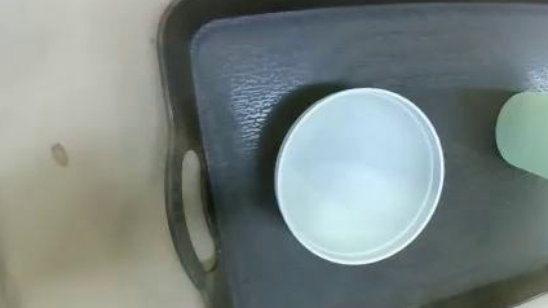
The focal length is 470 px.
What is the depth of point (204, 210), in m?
0.320
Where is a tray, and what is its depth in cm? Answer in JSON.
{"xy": [251, 52], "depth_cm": 30.7}
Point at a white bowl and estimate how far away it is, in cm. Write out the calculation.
Location: (359, 168)
Edge pixels: (359, 88), (359, 263)
Apparent size = 263 − 88 = 175 px
Physical size ≈ 11.3 cm
Depth = focal length × physical size ÷ apparent size = 470 × 11.3 ÷ 175 = 30.3 cm
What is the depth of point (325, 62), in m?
0.323
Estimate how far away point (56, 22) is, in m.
0.266
